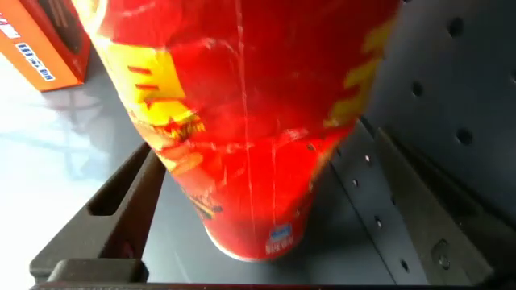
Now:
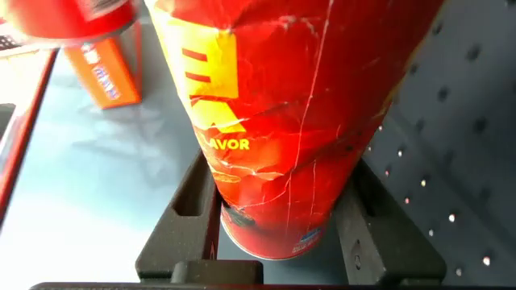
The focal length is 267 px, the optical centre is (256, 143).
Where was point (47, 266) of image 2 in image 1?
out of view
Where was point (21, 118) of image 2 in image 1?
out of view
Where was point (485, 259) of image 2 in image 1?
hidden
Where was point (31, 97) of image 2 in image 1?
out of view
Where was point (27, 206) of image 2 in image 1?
out of view
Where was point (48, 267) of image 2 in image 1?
out of view
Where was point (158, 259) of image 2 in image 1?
on the gripper
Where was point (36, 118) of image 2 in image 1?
out of view
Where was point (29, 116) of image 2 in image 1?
out of view
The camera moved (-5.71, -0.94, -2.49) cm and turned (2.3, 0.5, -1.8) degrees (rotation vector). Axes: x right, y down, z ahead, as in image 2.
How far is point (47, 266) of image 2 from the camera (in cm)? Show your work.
Same point in image 1: out of view, so can't triangulate
Depth ≈ 17.9 cm
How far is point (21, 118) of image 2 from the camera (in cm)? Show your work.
Same point in image 1: out of view, so can't triangulate
Depth ≈ 26.0 cm
